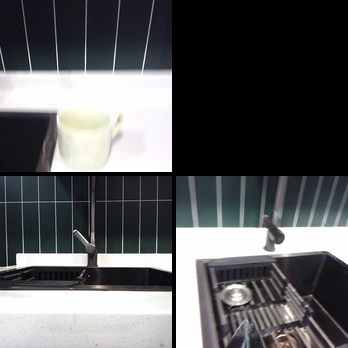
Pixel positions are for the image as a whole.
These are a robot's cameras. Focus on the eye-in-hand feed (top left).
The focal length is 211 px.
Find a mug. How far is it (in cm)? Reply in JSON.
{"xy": [85, 139], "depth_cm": 31.5}
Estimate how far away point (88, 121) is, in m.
0.362
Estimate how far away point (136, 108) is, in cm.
52.2
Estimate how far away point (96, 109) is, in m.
0.366
